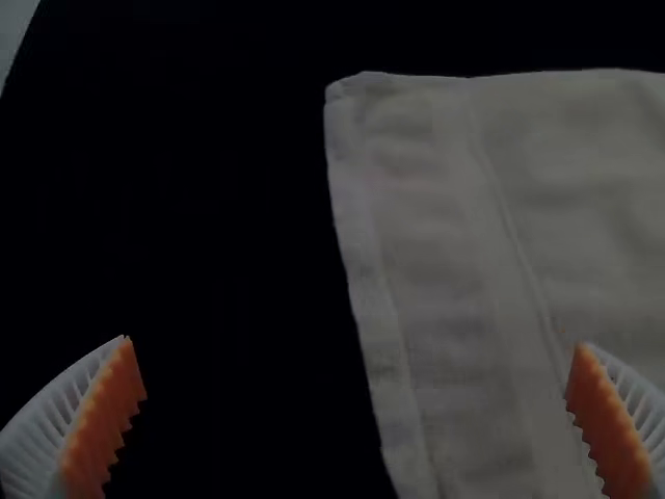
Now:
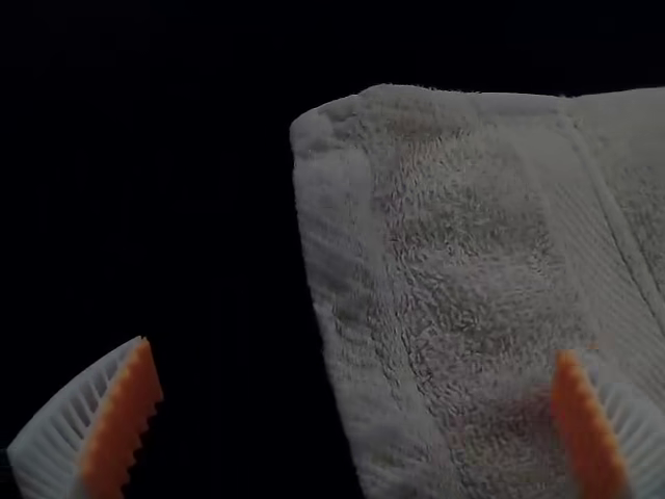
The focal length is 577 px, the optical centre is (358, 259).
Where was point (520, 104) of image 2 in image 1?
[436, 79]
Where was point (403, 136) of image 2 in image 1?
[373, 93]
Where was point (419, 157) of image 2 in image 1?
[378, 101]
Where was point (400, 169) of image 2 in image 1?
[369, 106]
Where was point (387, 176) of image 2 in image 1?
[362, 108]
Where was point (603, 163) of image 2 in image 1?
[474, 106]
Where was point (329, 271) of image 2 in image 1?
[332, 142]
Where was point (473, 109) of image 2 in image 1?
[410, 81]
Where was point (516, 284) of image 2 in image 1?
[412, 151]
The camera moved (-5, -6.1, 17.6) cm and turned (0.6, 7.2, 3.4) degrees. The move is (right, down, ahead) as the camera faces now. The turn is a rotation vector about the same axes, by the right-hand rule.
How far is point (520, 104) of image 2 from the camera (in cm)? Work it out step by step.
In image 1: (436, 79)
Lens distortion: too large to triangulate
Depth by eye ≈ 16.1 cm
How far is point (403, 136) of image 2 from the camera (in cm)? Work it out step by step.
In image 1: (373, 93)
Lens distortion: too large to triangulate
Depth by eye ≈ 14.8 cm
